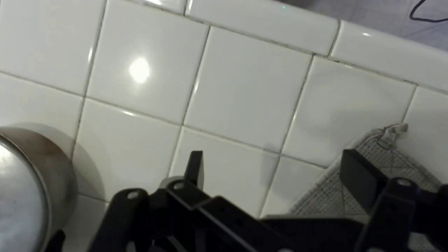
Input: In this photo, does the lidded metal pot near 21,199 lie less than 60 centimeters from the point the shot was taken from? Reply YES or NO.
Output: YES
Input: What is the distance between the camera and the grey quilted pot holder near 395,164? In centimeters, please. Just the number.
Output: 26.4
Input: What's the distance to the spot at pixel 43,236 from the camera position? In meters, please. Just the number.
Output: 0.248
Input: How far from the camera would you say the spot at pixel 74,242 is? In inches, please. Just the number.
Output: 12.1
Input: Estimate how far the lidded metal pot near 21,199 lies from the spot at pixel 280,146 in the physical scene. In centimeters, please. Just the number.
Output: 25.9
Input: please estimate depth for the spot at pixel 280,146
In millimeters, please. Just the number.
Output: 278
